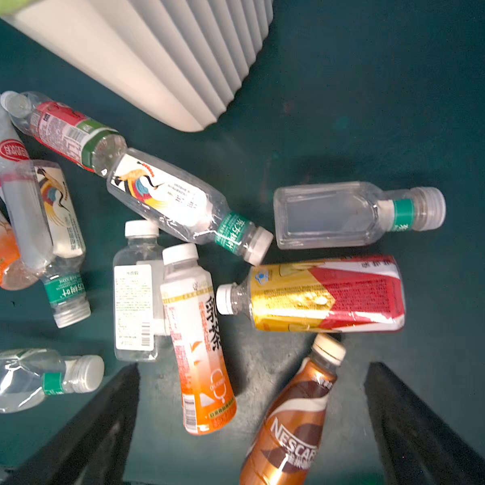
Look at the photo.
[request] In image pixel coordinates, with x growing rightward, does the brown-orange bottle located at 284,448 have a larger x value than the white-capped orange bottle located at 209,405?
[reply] Yes
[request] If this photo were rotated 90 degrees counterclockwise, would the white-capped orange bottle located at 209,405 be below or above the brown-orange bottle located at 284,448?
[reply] Below
